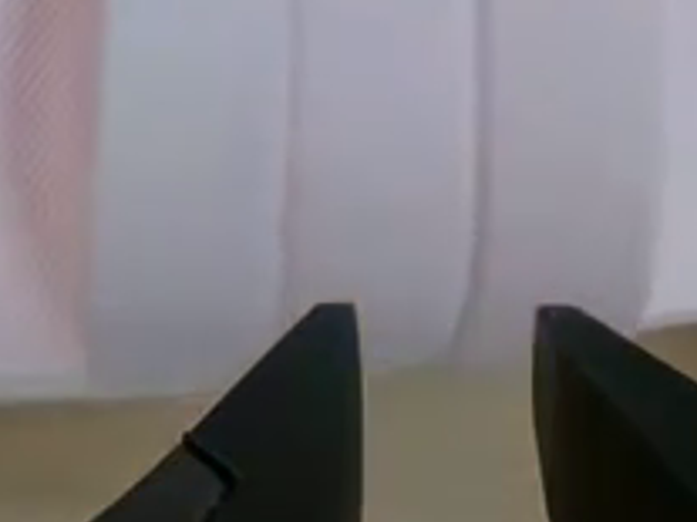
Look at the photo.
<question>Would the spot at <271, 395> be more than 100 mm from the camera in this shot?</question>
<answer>No.</answer>
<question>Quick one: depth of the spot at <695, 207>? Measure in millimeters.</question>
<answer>The camera is 190 mm from the spot at <695, 207>.</answer>
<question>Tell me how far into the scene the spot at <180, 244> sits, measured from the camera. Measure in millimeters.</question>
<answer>Approximately 131 mm.</answer>
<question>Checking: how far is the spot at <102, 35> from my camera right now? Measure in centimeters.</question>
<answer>I'd say 12.8 cm.</answer>
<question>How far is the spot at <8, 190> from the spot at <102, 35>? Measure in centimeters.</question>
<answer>Roughly 2.3 cm.</answer>
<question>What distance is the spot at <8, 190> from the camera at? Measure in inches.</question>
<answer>Maybe 5.3 in.</answer>
